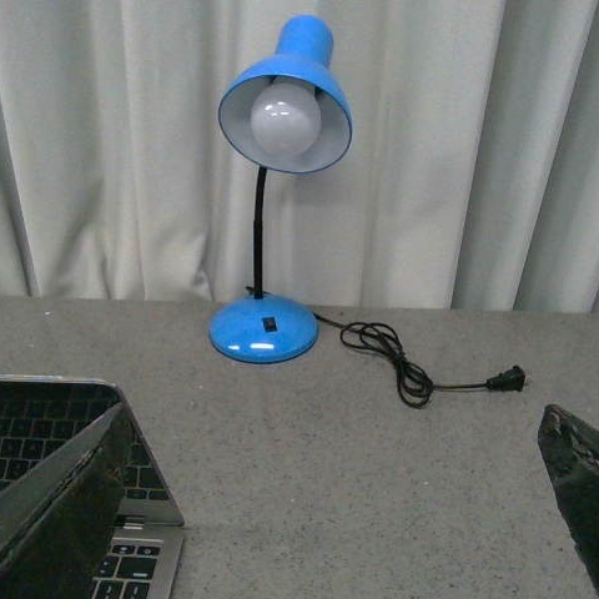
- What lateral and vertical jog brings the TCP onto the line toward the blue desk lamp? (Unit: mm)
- 8 mm to the left / 3 mm up
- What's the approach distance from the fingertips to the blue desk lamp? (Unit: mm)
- 361 mm
